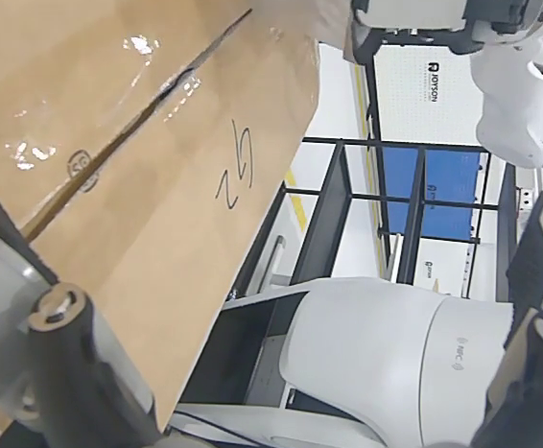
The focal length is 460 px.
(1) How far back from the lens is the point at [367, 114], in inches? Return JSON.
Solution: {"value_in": 144.3}
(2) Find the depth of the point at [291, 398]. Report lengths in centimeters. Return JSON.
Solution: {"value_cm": 64.1}
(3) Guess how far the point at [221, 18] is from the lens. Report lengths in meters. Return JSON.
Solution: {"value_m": 0.200}
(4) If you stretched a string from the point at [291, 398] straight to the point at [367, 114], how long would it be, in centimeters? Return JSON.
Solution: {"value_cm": 331.5}
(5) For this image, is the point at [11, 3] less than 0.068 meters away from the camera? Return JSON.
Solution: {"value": false}
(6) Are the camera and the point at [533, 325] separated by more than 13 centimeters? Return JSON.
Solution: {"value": false}
